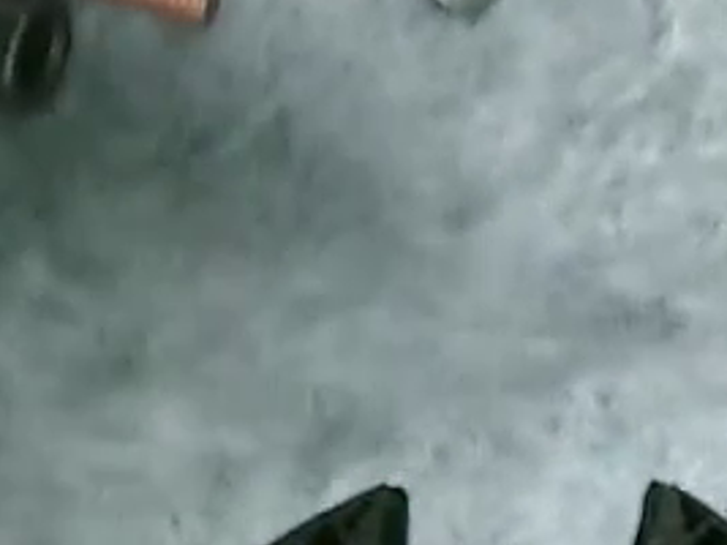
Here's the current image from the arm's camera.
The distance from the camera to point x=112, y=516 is 19.3 cm.
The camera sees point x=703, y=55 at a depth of 17.4 cm.
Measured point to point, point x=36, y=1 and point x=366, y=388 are 7.2 cm apart.
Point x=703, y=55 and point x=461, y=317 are 5.2 cm apart.
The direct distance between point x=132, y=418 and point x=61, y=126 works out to 4.5 cm.
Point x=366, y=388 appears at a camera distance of 18.5 cm.
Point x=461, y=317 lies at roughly 18.2 cm from the camera.
